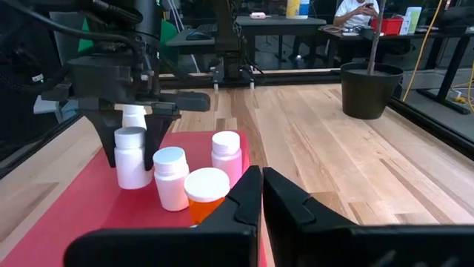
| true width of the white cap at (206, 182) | 44 millimetres |
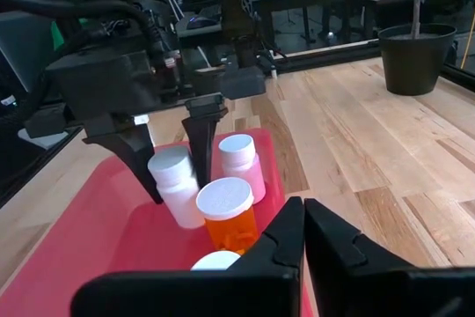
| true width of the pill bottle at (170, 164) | 31 millimetres |
